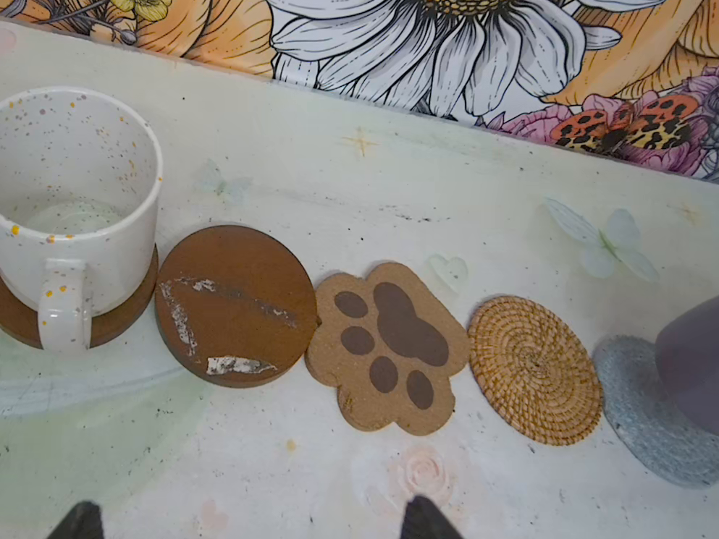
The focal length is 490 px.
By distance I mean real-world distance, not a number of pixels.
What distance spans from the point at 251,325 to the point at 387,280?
4.63 inches

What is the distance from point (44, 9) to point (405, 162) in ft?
1.166

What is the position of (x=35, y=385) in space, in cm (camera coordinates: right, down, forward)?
(-18.2, 6.2, 24.5)

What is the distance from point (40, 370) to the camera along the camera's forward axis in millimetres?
250

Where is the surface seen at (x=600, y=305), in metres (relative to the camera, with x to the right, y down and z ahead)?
(0.198, 0.028, 0.475)

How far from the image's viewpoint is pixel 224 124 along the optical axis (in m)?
0.400

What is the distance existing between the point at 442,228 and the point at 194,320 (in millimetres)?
236

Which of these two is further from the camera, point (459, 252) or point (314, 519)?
point (459, 252)

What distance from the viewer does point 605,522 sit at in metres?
0.367

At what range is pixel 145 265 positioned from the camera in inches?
10.16

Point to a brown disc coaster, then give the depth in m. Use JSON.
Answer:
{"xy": [6, 316], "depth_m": 0.245}

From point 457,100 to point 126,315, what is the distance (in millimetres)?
407

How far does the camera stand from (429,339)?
37.2 cm

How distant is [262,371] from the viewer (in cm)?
29.8

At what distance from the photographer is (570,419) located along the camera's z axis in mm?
391

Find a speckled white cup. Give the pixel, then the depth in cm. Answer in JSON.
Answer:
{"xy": [66, 194], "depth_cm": 27.4}

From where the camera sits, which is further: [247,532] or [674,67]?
[674,67]

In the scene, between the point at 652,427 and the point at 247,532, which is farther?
the point at 652,427

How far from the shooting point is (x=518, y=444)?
36.7 centimetres

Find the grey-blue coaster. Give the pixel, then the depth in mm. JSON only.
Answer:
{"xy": [646, 428], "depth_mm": 414}
